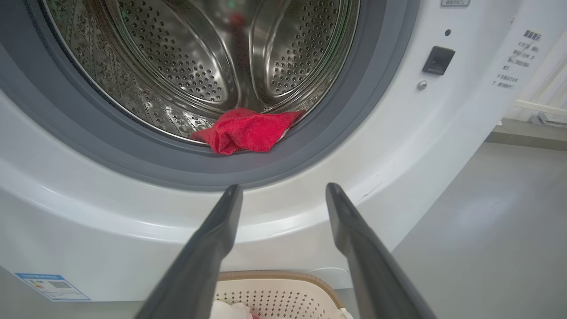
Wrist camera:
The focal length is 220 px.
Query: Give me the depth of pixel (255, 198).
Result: The depth at pixel (255, 198) is 26.8 centimeters.
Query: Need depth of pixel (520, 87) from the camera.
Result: Along the camera's viewing axis, pixel (520, 87) is 19.0 centimeters out.
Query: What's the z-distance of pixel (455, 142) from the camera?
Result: The estimated depth of pixel (455, 142) from the camera is 22.3 centimeters.
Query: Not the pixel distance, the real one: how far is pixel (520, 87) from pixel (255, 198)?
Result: Straight-line distance, pixel (520, 87) to pixel (255, 198): 29.3 centimeters.
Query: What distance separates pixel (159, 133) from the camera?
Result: Seen from the camera, pixel (159, 133) lies at a depth of 28.0 centimeters.
